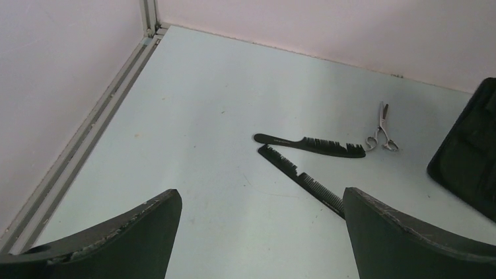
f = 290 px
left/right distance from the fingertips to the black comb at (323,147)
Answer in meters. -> right 0.108 m
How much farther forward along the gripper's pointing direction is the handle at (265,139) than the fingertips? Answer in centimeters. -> 26.6 cm
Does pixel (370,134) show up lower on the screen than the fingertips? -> no
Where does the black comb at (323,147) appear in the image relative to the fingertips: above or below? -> above
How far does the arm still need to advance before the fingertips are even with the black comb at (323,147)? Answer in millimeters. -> 264 mm
